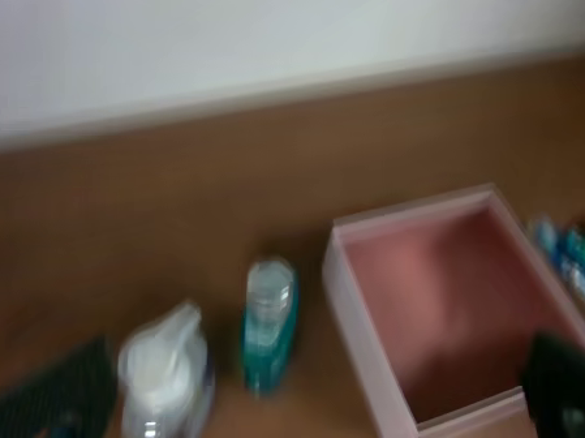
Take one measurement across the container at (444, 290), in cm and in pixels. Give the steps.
Real size: about 21.6 cm
Edge pixels: (347, 347), (549, 269)
Size in the image = sqrt((549 - 347)^2 + (347 - 269)^2) = 217 px
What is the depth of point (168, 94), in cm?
59.7
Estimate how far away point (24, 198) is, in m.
0.497
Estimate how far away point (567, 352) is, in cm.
7.9
